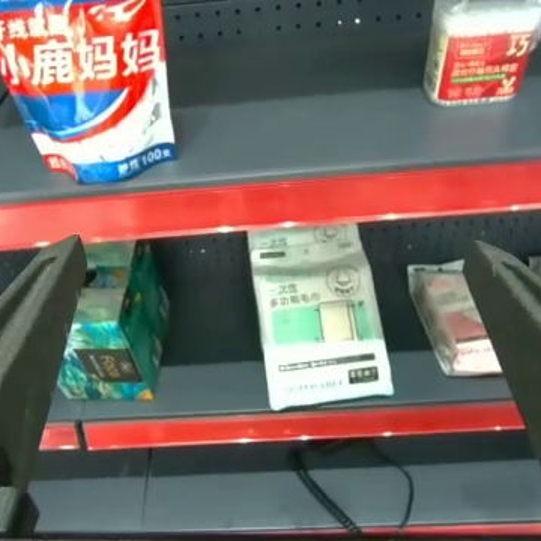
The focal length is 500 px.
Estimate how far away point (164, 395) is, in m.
0.763
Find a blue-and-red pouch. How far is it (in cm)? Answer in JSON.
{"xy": [81, 83], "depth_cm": 36.9}
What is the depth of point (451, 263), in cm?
83.9
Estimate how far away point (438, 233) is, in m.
0.845
